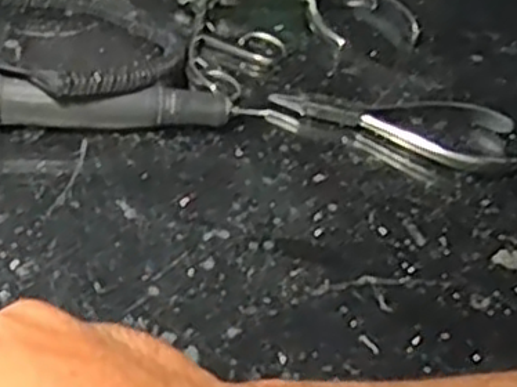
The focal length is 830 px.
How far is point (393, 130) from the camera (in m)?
0.44
